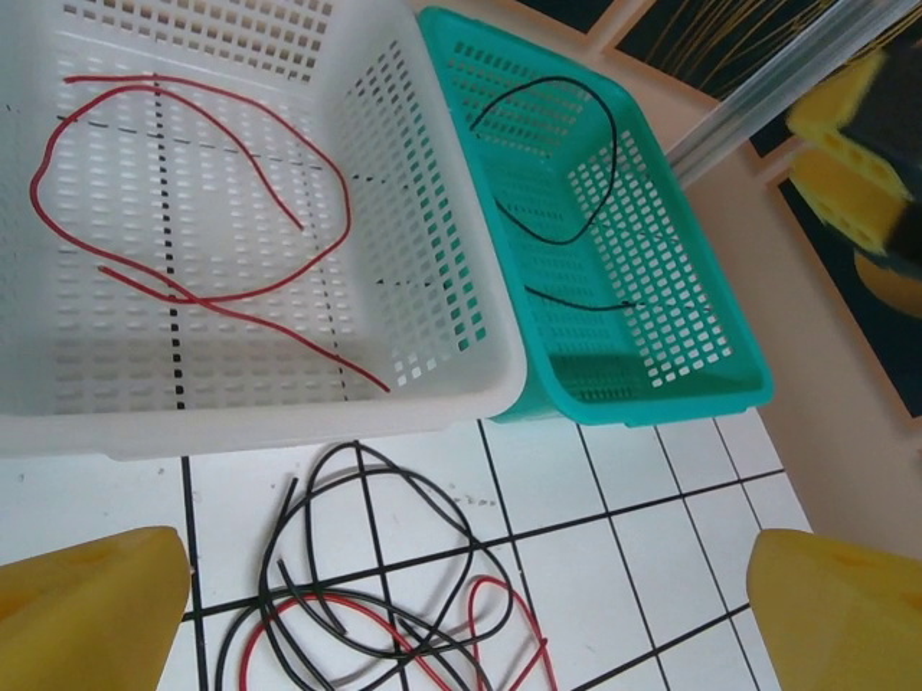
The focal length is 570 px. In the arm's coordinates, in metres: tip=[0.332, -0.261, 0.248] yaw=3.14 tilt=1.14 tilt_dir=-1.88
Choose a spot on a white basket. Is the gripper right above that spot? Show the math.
White basket: pixel (113, 373)
Spot straight below the gripper: (180, 659)
Offset right in the image ≈ -0.067 m
Offset up in the image ≈ 0.128 m
Image right, in the arm's axes = (cos(yaw), sin(yaw)) = (cos(3.14), sin(3.14)) = (-1.000, 0.002)
Image up, in the arm's axes = (-sin(yaw), cos(yaw)) = (-0.002, -1.000)
Move = offset right × image right + offset up × image up = -0.067 × (-1.000, 0.002) + 0.128 × (-0.002, -1.000) = (0.067, -0.128) m
New position = tip + move = (0.332, -0.261) + (0.067, -0.128) = (0.399, -0.389) m
Length of the move = √(0.067² + (-0.128)²) = 0.144 m
Lined up (within 0.02 m)? 0.144 ≥ 0.02, so no
